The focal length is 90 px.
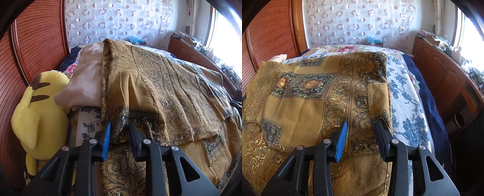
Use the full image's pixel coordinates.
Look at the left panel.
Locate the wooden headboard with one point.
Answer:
(30, 53)

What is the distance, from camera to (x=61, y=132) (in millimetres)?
259

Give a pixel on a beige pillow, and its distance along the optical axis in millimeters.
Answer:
(85, 79), 148 millimeters

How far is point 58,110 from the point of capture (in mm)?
282

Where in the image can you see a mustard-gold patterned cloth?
[159, 84]

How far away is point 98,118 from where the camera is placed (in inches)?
5.24

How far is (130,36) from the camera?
5.278 ft

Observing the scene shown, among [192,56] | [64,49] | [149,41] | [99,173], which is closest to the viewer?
[99,173]

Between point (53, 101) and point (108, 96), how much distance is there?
27.2 cm

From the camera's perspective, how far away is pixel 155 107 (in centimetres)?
12.4

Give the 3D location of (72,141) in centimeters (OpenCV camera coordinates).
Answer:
(-17.9, 15.6, 29.2)

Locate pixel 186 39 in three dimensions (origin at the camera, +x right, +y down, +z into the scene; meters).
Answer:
(1.309, -1.207, 1.183)

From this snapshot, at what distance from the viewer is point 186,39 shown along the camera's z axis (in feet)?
3.864

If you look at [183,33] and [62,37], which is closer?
[62,37]

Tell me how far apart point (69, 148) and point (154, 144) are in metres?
0.074

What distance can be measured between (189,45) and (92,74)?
1978 mm

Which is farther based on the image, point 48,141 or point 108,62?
point 48,141

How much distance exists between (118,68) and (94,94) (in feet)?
0.203

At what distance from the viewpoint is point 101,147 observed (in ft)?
0.229

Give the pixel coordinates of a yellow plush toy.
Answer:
[39, 114]

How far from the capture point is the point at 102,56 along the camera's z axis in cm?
19.4
